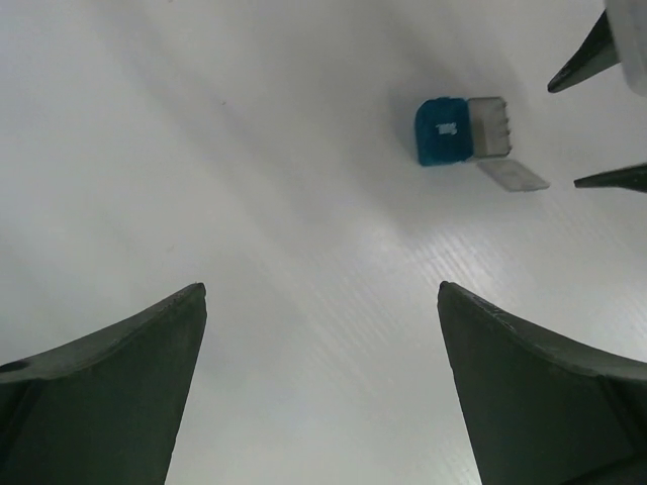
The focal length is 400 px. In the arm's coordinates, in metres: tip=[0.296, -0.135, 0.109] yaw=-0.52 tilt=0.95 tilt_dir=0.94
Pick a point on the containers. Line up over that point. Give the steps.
Containers: at (460, 131)
Where the gripper would land: (299, 283)
Gap right in the picture ≈ 0.100 m
Gap up in the picture ≈ 0.094 m
Picture right, in the arm's axes = (cos(yaw), sin(yaw)) = (cos(-0.52), sin(-0.52)) = (0.868, -0.497)
Picture up, in the arm's axes = (-sin(yaw), cos(yaw)) = (0.497, 0.868)
Move = gap right × picture right + gap up × picture up = 0.100 × (0.868, -0.497) + 0.094 × (0.497, 0.868) = (0.134, 0.032) m
New position = tip + move = (0.296, -0.135) + (0.134, 0.032) = (0.430, -0.103) m
Distance to move = √(0.134² + 0.032²) = 0.138 m
Lined up already (within 0.02 m)? 0.138 ≥ 0.02, so no
